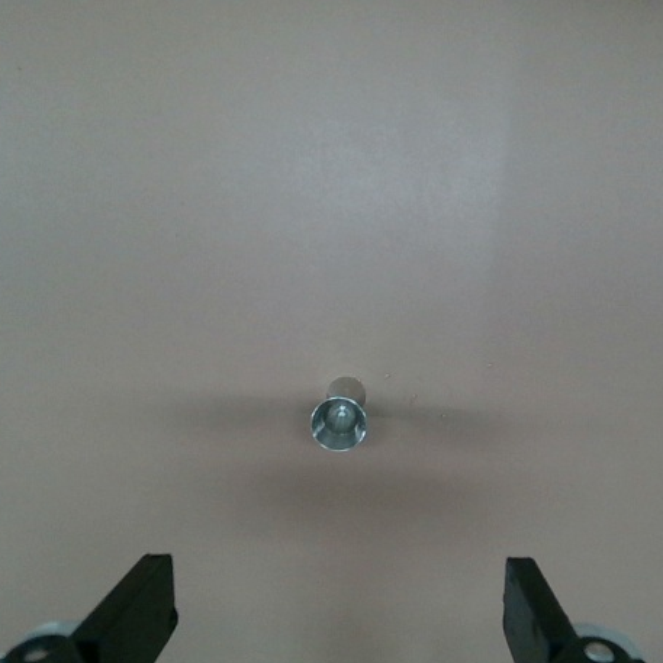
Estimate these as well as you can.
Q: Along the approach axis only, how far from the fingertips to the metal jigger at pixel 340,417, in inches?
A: The metal jigger at pixel 340,417 is 13.0 in ahead.
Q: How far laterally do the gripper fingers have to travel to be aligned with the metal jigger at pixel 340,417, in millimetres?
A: For the metal jigger at pixel 340,417: 24 mm left.
